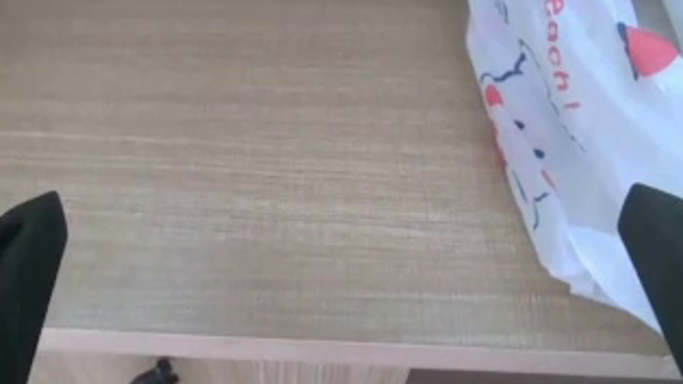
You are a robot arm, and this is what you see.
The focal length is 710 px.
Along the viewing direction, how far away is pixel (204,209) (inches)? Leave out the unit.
15.9
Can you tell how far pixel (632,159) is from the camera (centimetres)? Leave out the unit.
34.6
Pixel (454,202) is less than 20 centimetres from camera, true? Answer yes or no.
No
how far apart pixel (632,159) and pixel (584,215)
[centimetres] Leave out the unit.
3.9
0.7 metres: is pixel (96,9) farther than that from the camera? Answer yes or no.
No
